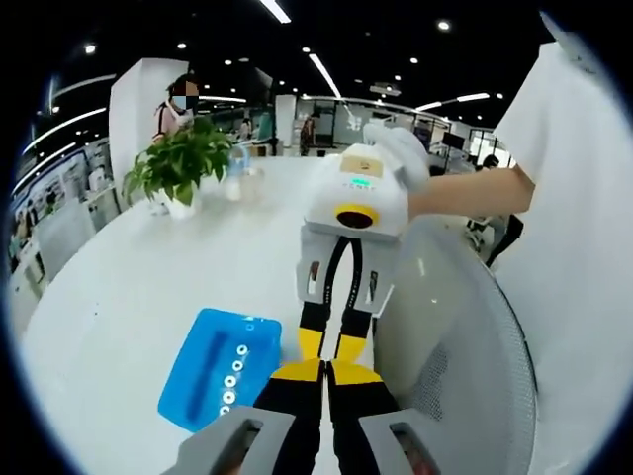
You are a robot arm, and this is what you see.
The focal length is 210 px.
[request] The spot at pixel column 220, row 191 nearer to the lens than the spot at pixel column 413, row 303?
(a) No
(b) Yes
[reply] (a)
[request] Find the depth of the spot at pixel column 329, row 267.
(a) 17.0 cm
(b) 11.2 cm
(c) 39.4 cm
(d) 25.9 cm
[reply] (a)
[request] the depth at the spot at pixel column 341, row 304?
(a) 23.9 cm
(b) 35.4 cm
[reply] (b)
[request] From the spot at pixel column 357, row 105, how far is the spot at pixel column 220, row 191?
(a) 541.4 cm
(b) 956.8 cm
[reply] (a)
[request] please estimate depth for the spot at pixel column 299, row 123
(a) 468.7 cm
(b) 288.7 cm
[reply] (a)
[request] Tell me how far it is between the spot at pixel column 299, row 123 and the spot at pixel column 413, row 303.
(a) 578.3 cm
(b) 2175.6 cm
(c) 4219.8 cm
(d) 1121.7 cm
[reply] (a)
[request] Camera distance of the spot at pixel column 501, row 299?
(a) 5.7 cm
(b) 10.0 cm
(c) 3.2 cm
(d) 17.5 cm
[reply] (d)
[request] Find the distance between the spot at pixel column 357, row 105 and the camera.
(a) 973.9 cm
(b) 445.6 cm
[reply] (b)
